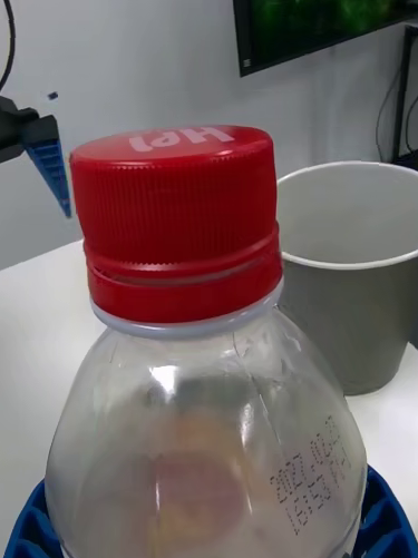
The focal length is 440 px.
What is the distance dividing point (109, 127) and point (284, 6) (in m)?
0.75

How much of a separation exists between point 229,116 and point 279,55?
1.494 feet

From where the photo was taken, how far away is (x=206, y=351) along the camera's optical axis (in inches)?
3.37

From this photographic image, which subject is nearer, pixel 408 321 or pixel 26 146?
pixel 26 146

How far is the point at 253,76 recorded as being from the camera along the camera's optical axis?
190.8 cm

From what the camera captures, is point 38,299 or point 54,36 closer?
point 38,299

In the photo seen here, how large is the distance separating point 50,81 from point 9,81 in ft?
0.44

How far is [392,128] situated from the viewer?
2.45 meters

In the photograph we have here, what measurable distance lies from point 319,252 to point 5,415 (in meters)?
0.50

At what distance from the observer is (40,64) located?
1.54 m

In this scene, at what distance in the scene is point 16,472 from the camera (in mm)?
539

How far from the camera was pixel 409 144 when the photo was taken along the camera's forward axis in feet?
8.48

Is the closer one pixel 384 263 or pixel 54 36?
pixel 384 263

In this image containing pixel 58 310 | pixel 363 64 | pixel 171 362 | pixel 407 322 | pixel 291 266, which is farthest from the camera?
pixel 363 64

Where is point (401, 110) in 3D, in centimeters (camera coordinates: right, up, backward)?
(103.0, 89.7, -237.4)

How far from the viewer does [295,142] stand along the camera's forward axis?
2207 mm

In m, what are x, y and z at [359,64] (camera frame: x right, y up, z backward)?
(0.711, 1.013, -2.113)

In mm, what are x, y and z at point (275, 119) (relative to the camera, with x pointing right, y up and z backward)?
(311, 737, -2079)

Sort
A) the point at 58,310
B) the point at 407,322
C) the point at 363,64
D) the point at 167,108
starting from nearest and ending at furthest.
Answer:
1. the point at 407,322
2. the point at 58,310
3. the point at 167,108
4. the point at 363,64

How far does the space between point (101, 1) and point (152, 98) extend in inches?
13.98

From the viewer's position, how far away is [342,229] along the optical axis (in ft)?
1.93

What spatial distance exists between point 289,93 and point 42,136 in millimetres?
1837

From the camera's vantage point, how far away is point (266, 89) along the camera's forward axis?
1973 millimetres
